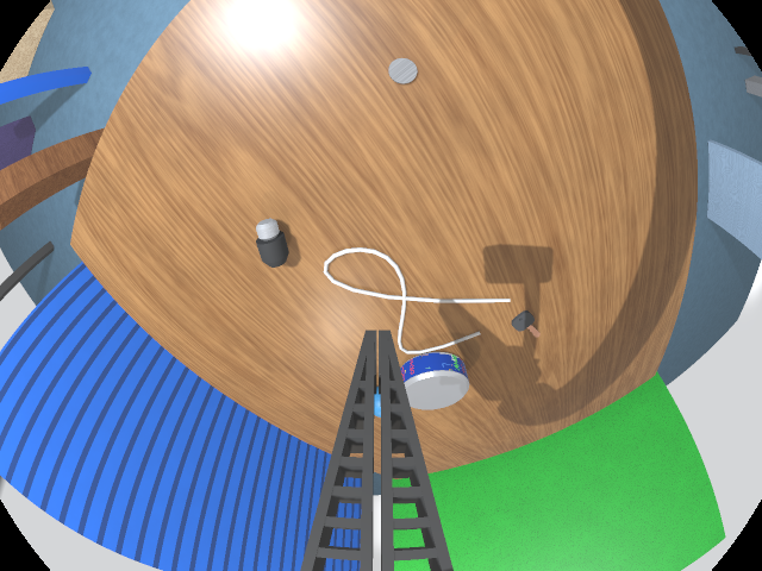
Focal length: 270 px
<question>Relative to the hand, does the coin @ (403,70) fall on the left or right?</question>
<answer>right</answer>
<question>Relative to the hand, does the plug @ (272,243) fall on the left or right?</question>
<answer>left</answer>
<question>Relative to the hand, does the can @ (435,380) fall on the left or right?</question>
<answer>right</answer>
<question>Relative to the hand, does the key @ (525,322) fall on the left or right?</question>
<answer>right</answer>
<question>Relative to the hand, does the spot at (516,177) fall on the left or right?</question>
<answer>right</answer>
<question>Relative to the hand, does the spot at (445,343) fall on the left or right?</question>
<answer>right</answer>
